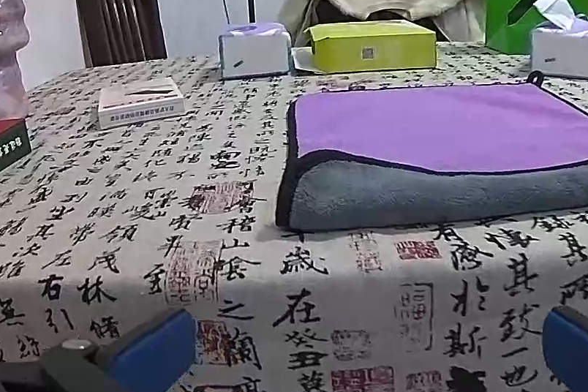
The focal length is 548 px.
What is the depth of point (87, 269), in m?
0.274
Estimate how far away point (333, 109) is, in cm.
54.4
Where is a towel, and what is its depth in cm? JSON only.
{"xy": [467, 149], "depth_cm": 42.7}
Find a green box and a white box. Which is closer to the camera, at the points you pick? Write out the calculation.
Green box: at (373, 45), depth ≈ 74.5 cm
White box: at (139, 101), depth ≈ 55.0 cm
Depths: 55.0 < 74.5
Answer: white box
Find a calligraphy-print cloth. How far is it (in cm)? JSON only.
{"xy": [95, 216], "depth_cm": 33.8}
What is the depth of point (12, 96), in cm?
58.8
